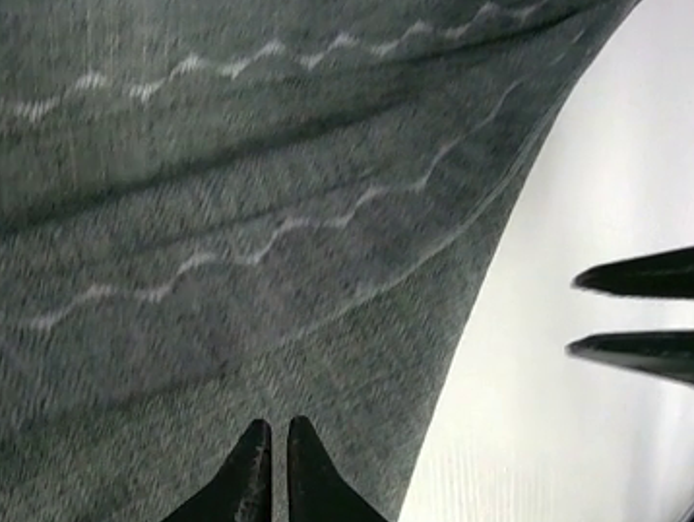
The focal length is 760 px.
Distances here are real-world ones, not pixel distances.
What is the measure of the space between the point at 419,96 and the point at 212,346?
0.085 m

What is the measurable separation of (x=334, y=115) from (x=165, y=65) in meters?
0.049

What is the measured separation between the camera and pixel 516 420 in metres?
0.312

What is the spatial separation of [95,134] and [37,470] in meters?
0.066

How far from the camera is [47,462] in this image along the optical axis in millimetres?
143

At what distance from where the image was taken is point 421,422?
195 mm

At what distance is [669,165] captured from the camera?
378 mm

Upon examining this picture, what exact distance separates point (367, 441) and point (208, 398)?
4.3 centimetres

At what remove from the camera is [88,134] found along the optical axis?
144 millimetres

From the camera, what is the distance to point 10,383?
0.413 ft

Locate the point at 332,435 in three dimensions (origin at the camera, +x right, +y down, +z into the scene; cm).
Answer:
(-0.4, 4.2, 18.1)

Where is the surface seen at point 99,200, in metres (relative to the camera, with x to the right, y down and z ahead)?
(-0.048, -0.012, 0.146)

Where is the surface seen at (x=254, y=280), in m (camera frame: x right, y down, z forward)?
(-0.020, 0.004, 0.162)

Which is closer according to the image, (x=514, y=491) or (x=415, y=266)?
(x=415, y=266)

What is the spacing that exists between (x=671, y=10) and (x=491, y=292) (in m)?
0.156

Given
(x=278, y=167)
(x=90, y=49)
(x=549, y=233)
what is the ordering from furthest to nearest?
1. (x=549, y=233)
2. (x=278, y=167)
3. (x=90, y=49)

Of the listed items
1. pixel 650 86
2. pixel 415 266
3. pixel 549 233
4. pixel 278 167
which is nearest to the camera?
pixel 278 167

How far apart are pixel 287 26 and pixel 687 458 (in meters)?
0.461

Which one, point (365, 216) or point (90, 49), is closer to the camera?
point (90, 49)

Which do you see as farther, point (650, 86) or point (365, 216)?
point (650, 86)

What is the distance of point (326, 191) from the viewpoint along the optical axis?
176 mm

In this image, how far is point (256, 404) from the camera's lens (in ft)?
0.567

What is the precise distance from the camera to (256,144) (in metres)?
0.172
